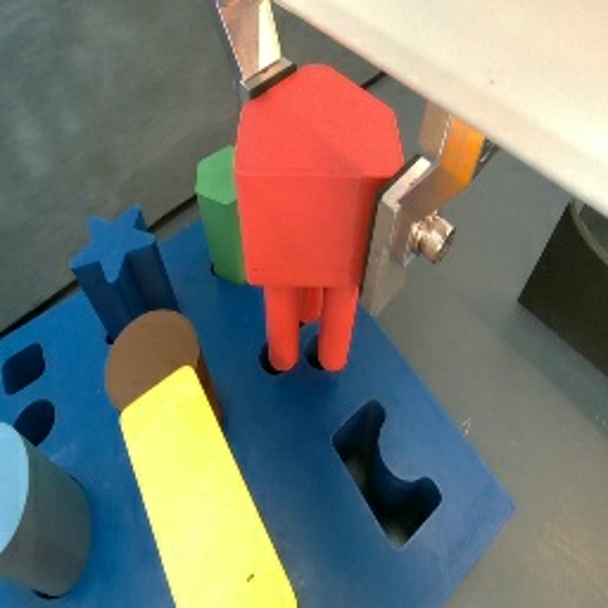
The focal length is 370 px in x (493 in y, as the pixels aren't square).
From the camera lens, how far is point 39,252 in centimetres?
29.5

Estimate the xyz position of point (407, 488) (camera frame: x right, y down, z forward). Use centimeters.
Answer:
(5.6, 6.9, 18.7)

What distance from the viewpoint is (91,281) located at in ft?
0.64

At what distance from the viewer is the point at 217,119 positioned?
14.17 inches

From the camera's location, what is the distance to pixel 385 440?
0.19 m

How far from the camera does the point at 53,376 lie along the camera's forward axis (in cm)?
21.5

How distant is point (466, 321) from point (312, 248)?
0.637 ft

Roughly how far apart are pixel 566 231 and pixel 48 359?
0.33 metres

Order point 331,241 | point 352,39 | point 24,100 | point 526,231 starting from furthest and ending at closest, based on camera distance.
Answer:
1. point 526,231
2. point 24,100
3. point 331,241
4. point 352,39

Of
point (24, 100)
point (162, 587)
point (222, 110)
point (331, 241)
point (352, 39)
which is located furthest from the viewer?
point (222, 110)

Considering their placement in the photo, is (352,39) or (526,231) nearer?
(352,39)

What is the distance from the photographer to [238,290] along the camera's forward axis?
9.51 inches

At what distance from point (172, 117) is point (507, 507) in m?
0.34

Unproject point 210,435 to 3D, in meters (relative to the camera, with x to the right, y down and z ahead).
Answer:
(-0.021, 0.023, 0.089)

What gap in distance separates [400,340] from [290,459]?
127 millimetres

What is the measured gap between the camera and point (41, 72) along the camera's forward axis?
0.957ft

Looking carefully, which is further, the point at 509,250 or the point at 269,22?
the point at 509,250

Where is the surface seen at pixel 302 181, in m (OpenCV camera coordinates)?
(0.002, -0.030, 0.121)

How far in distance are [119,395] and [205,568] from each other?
3.71 inches

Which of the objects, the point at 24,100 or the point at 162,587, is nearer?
the point at 162,587

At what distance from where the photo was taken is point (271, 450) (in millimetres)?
191

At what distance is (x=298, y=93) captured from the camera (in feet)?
0.46

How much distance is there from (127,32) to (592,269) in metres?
0.38
